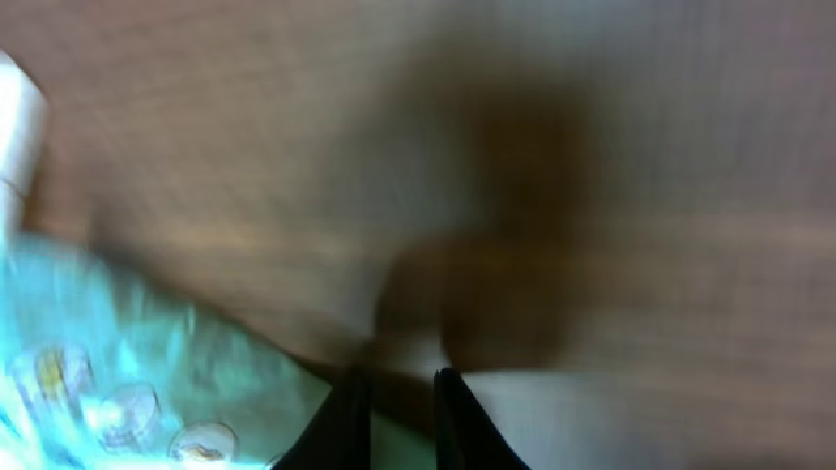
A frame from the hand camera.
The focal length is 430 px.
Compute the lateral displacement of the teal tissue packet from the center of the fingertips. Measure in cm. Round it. 7 centimeters left, approximately.
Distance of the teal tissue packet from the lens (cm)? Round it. Somewhere near 11 centimeters.
